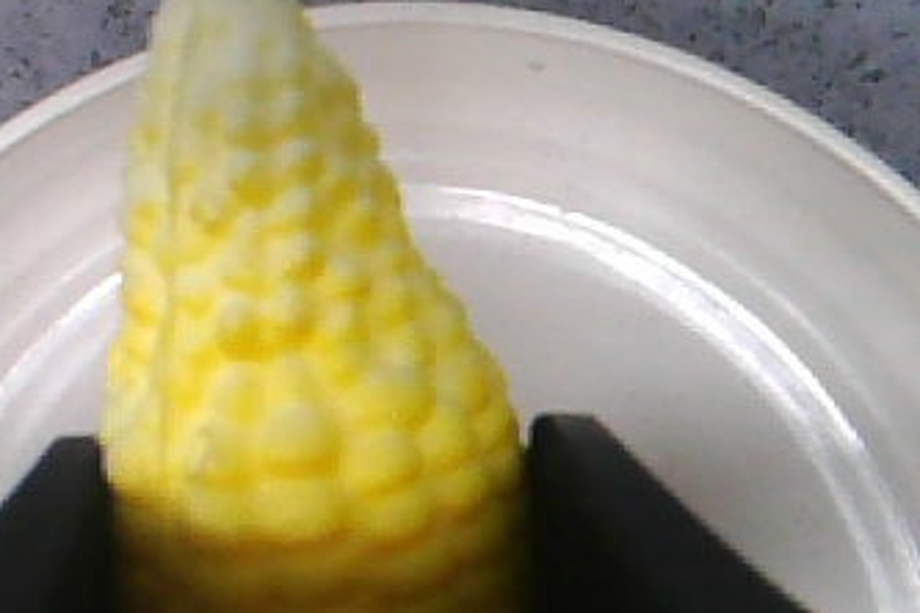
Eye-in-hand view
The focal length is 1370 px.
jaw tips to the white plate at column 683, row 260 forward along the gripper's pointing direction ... 8 cm
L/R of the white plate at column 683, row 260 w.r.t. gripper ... Right
